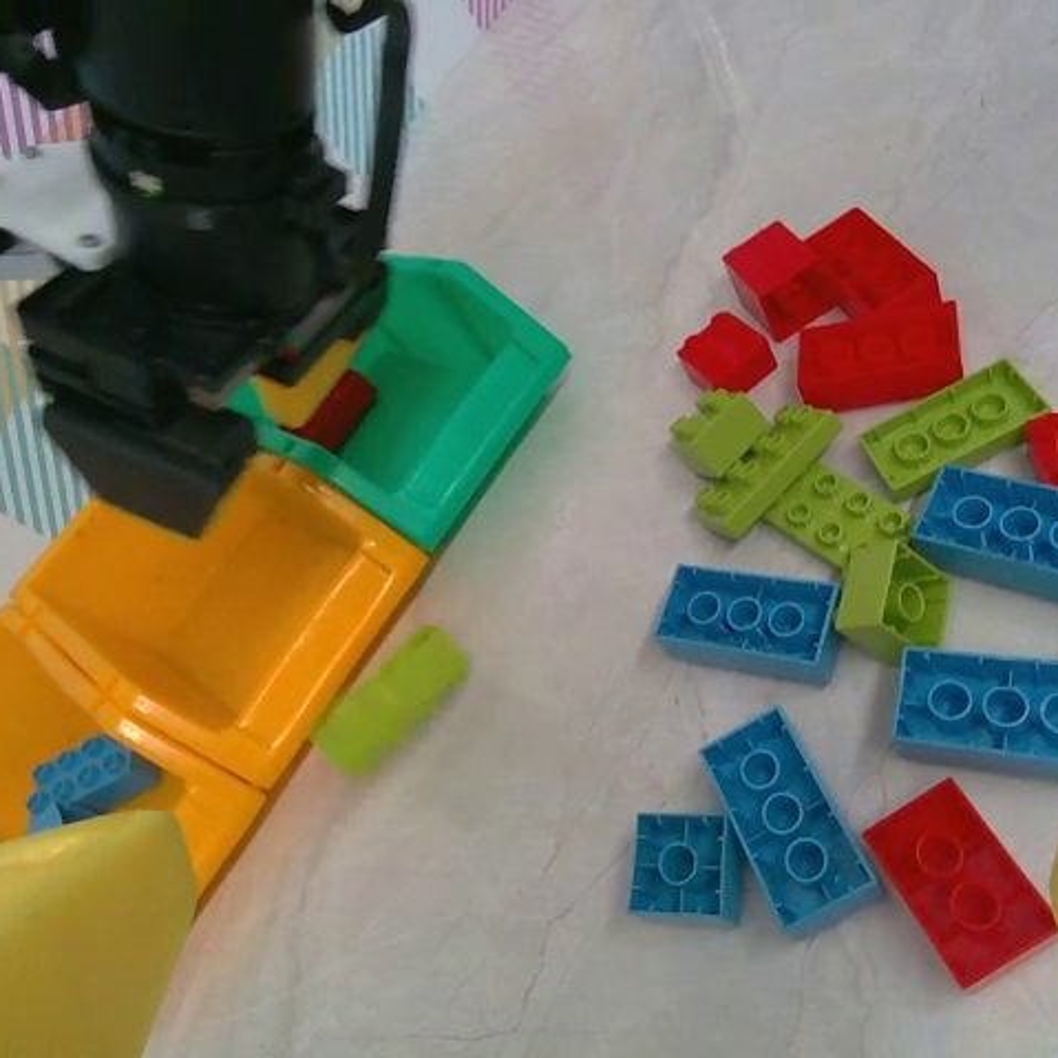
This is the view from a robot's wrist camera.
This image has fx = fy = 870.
Moving the blue brick at [807, 858] toward the lime green brick at [972, 418]: is that a move to the left or to the right in this view?
right
From the viewpoint of the camera, is the blue brick at [807, 858] to the right or left of the red lego at [968, 893]?
left
in the photo, does the red lego at [968, 893] have to go down or up to get to the lime green brick at [972, 418]?
up
The lime green brick at [972, 418] stays where it is. Does the blue brick at [807, 858] need to move up or down in the image to get there?
up
I'm curious, is the blue brick at [807, 858] wider than 70 millimetres?
no
